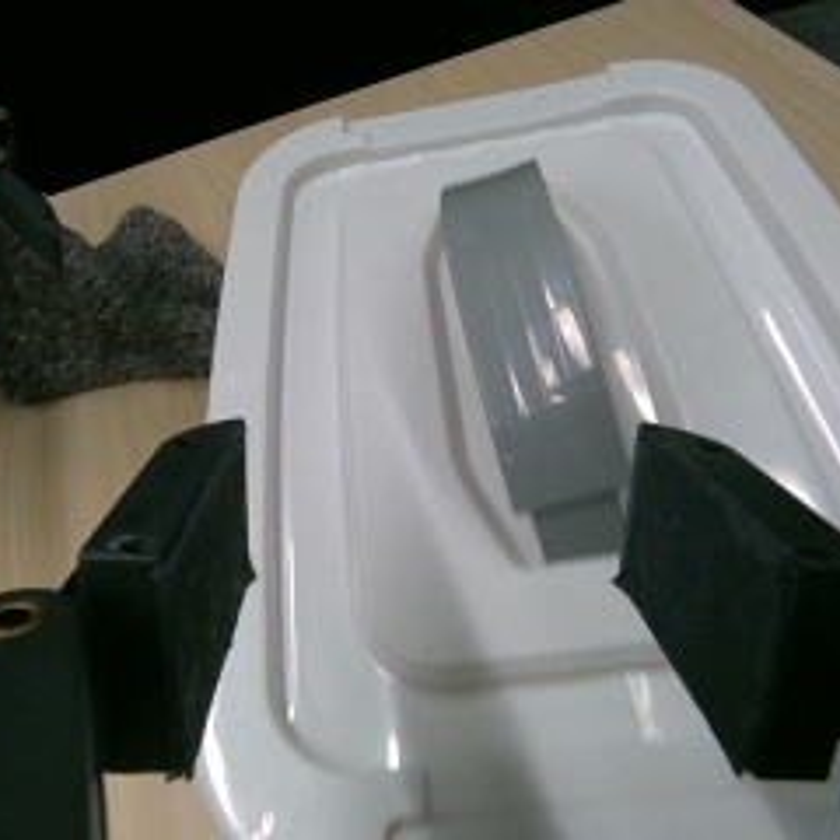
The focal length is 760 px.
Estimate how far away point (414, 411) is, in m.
0.20
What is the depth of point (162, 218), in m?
0.42
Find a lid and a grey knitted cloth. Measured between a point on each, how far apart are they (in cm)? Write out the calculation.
Lid: pixel (442, 743), depth ≈ 14.5 cm
Grey knitted cloth: pixel (103, 323), depth ≈ 37.8 cm
Difference in the image plane ≈ 18.2 cm
Depth difference = 37.8 − 14.5 = 23.3 cm
Straight-line distance = √(difference in the image plane² + depth difference²) = √(18.2² + 23.3²) = 29.6 cm
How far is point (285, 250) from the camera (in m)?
0.24
